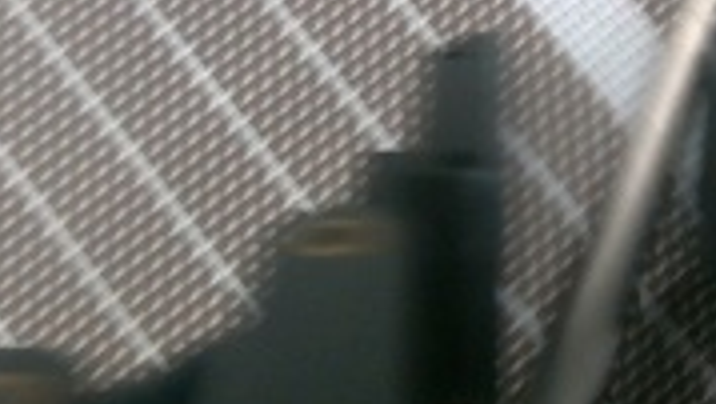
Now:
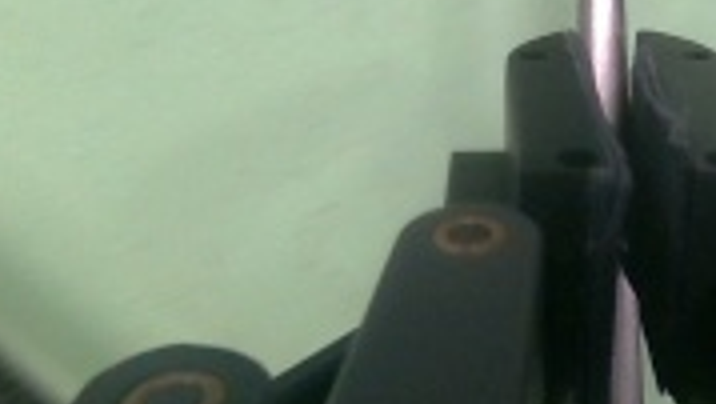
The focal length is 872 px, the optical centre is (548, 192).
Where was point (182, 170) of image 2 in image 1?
out of view
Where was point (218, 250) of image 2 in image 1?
out of view
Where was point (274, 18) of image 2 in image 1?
out of view
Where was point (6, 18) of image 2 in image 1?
out of view
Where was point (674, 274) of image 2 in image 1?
on the gripper
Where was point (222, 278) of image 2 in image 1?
out of view
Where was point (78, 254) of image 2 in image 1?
out of view
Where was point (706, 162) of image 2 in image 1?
on the gripper
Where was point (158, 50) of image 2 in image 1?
out of view
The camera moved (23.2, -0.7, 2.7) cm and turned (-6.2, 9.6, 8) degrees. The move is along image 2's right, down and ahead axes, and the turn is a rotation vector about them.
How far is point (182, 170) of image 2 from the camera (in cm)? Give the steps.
Match in image 1: out of view, so can't triangulate
Depth by eye ≈ 11.7 cm
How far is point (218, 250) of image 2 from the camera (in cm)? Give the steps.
Match in image 1: out of view, so can't triangulate
Depth by eye ≈ 11.7 cm
